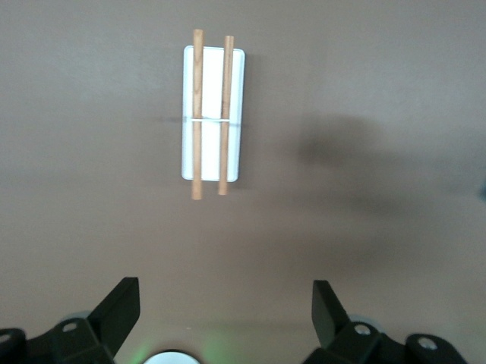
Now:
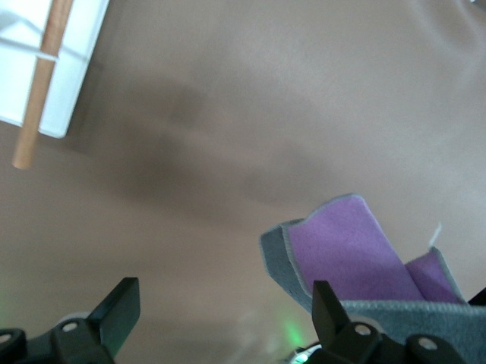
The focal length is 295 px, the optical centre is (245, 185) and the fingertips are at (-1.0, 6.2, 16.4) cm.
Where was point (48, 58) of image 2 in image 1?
[225, 120]
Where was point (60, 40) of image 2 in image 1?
[229, 109]
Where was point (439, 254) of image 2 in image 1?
out of view
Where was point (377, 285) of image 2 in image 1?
out of view
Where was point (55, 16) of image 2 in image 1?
[225, 97]
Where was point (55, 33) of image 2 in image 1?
[226, 106]
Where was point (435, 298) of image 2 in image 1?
out of view
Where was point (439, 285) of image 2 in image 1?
out of view
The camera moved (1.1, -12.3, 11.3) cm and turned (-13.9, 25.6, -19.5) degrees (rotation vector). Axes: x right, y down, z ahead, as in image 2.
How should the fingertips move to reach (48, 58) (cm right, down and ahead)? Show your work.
Match in image 1: (225, 120)
Lens distortion: small
Without the rotation = (225, 120) rotated by (13.9, -25.6, 19.5) degrees = (116, -5)
Parallax in x = 116 - 48 = 68 px
Pixels from centre = 116 - 245 = -129 px
Depth = (focal length · move right - pixels from centre · move ahead) / parallax = (295 · 1.1 - (-129) · 11.3) / 68 = (324.5 - (-1457.7)) / 68 = 1782.2 / 68 = 26.2 cm
Right of the camera ≈ -17.6 cm
Down from the camera ≈ -11.5 cm
Offset = (right, down, depth) - fingertips = (-17.6, -11.5, 26.2) - (-1.0, 6.2, 16.4) = (-16.6, -17.7, 9.8) cm
Between the fingers? no
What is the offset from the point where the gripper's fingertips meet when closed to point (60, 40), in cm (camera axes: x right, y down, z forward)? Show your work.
Match in image 1: (229, 109)
Lens distortion: small
Without the rotation = (229, 109) rotated by (13.9, -25.6, 19.5) degrees = (125, -16)
Parallax in x = 125 - 60 = 65 px
Pixels from centre = 125 - 245 = -120 px
Depth = (focal length · move right - pixels from centre · move ahead) / parallax = (295 · 1.1 - (-120) · 11.3) / 65 = (324.5 - (-1356)) / 65 = 1680.5 / 65 = 25.9 cm
Right of the camera ≈ -16.5 cm
Down from the camera ≈ -12.8 cm
Offset = (right, down, depth) - fingertips = (-16.5, -12.8, 25.9) - (-1.0, 6.2, 16.4) = (-15.5, -19.0, 9.5) cm
Between the fingers? no
